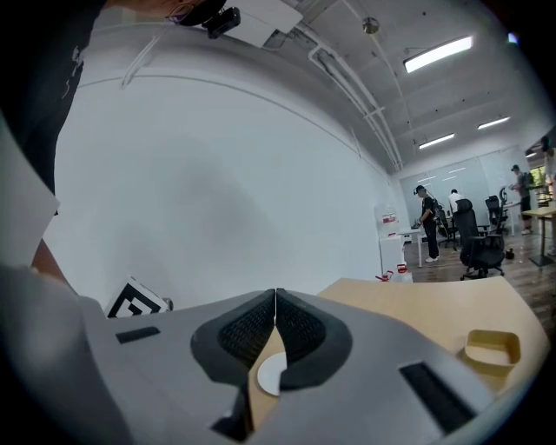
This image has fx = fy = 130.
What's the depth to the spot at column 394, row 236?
133.1 centimetres
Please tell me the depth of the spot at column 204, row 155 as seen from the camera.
45.8 centimetres
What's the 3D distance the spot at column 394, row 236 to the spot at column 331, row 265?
123.7 centimetres
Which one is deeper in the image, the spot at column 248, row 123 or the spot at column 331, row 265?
The spot at column 331, row 265
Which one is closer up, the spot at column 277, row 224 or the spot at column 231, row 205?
The spot at column 231, row 205
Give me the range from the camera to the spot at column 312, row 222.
76.1 centimetres
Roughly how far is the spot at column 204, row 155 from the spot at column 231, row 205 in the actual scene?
24.0 centimetres
